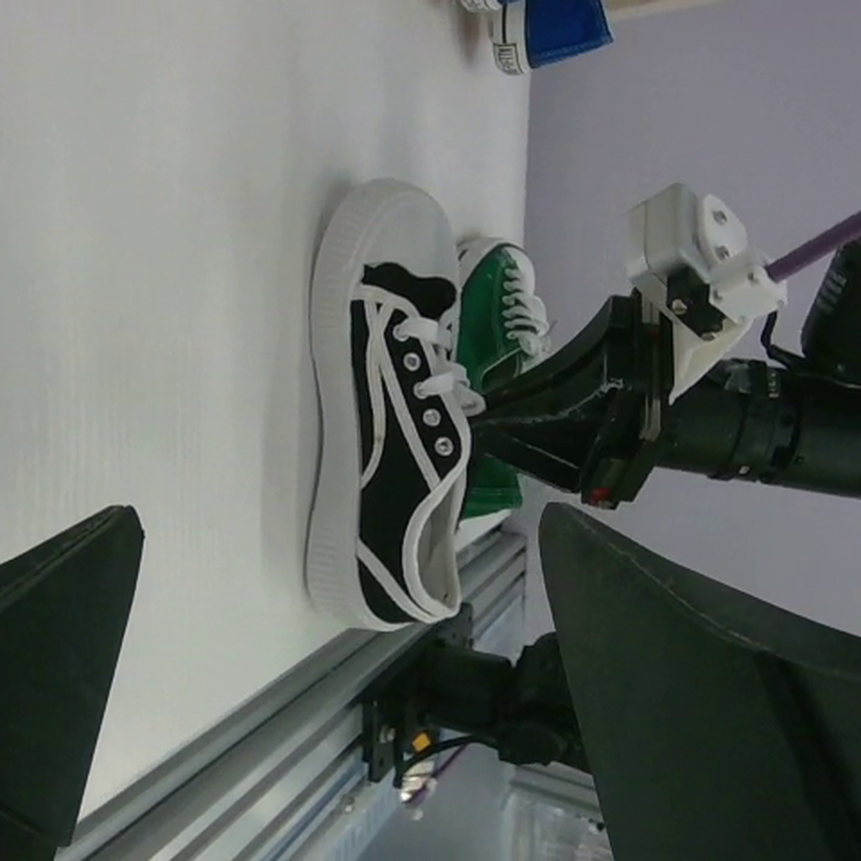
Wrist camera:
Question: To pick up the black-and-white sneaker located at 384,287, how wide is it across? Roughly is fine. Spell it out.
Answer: seventy-six millimetres

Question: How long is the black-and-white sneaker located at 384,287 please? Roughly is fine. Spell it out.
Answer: two hundred thirty-six millimetres

